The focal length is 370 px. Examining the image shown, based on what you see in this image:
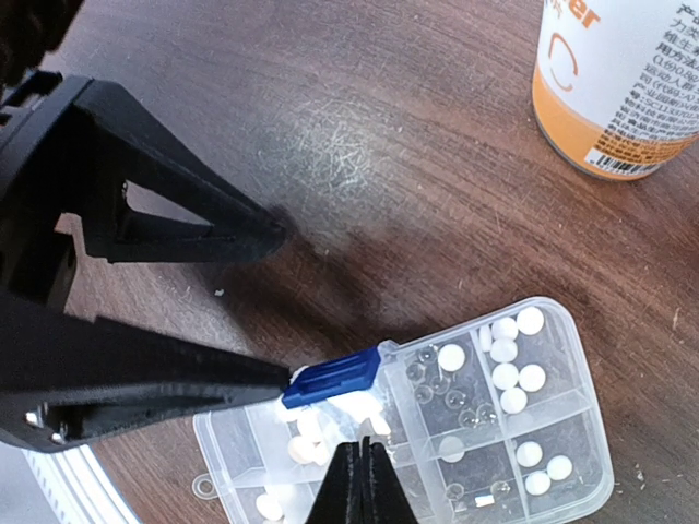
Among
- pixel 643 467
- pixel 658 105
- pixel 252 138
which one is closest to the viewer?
pixel 658 105

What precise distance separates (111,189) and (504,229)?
0.123 m

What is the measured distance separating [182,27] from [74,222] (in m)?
0.139

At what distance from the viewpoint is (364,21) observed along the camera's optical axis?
0.134 meters

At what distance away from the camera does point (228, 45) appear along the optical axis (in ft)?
0.521

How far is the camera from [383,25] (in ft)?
0.427

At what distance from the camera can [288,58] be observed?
144 millimetres

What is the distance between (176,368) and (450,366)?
0.077 meters

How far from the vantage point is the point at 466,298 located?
0.110 m

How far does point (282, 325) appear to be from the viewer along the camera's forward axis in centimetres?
13.1

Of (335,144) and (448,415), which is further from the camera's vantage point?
(335,144)

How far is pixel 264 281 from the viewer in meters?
0.136

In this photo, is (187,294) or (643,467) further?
(187,294)

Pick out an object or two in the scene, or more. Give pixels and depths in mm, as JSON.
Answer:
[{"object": "pill box", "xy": [588, 383], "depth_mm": 94}, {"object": "orange-and-white bottle", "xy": [623, 76], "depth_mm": 50}, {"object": "pills", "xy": [504, 352], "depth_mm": 103}]

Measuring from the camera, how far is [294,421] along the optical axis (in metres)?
0.123

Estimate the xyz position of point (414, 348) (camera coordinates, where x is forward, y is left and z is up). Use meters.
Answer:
(0.112, -0.019, -0.028)

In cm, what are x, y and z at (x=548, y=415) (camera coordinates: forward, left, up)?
(9.4, -5.8, -4.7)

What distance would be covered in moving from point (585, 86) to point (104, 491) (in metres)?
0.296
